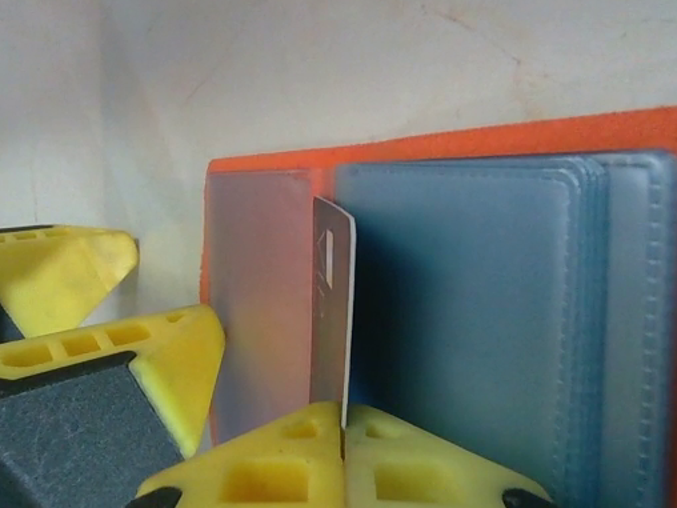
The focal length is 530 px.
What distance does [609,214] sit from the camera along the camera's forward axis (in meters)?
0.066

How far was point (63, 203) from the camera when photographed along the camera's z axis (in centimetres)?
32.3

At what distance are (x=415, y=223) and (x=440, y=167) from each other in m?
0.010

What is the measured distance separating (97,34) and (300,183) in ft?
0.626

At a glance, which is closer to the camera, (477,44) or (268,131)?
(477,44)

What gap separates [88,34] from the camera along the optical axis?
0.264 metres

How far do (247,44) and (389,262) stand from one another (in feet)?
0.301

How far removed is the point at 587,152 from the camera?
74mm

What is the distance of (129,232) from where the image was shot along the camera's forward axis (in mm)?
236

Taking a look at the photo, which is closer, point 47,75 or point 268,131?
point 268,131

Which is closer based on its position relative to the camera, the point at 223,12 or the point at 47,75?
the point at 223,12

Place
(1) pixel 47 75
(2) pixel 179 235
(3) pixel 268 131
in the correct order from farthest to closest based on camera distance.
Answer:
(1) pixel 47 75 → (2) pixel 179 235 → (3) pixel 268 131

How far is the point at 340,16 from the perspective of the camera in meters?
0.121

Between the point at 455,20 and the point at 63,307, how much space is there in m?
0.194

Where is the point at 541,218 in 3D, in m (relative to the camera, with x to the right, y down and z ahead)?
(0.027, -0.005, 0.071)

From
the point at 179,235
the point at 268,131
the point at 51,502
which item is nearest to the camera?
the point at 51,502

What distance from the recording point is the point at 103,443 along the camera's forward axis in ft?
0.399

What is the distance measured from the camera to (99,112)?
0.259 m

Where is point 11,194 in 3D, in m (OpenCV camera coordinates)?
(-0.288, -0.053, 0.455)

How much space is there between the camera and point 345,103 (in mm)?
121

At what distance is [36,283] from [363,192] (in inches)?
6.64

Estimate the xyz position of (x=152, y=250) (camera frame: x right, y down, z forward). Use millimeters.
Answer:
(-77, -2, 216)

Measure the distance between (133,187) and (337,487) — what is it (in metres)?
0.195
